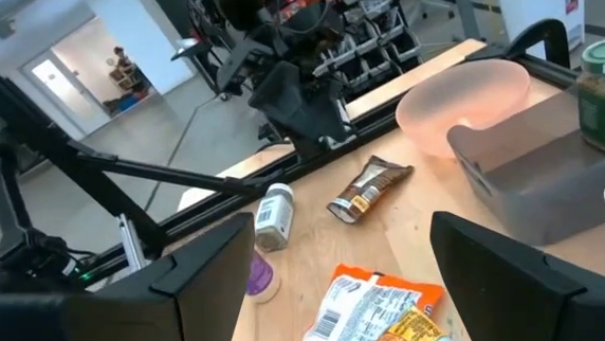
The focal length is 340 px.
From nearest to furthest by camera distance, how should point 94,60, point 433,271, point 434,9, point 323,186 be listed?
1. point 433,271
2. point 323,186
3. point 434,9
4. point 94,60

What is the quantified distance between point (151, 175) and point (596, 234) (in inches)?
24.04

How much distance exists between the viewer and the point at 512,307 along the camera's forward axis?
0.07 metres

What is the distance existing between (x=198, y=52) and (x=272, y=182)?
3691mm

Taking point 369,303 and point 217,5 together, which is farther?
point 217,5

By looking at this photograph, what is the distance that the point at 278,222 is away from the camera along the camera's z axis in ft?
1.65

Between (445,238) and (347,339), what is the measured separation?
0.827 ft

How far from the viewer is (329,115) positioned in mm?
390

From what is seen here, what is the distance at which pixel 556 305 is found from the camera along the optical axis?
0.06 metres

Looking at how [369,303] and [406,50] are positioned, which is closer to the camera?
[369,303]

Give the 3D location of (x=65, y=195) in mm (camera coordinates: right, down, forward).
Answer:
(-3127, 326, 4519)

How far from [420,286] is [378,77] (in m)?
2.01

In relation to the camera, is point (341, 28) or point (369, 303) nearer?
point (369, 303)

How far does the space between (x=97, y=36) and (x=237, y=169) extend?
536.4cm

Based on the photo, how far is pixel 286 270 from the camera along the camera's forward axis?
471 millimetres

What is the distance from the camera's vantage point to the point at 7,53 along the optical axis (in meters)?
4.77

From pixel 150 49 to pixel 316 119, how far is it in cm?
557.5

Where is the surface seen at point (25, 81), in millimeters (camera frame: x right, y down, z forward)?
(-3911, -1265, 4835)

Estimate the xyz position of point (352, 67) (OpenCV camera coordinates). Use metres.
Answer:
(0.317, -0.651, 2.146)

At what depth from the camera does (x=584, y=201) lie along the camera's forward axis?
0.936 feet

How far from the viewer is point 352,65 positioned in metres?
2.14

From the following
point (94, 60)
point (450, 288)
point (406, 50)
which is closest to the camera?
point (450, 288)

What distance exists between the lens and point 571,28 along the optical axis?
1.77 meters
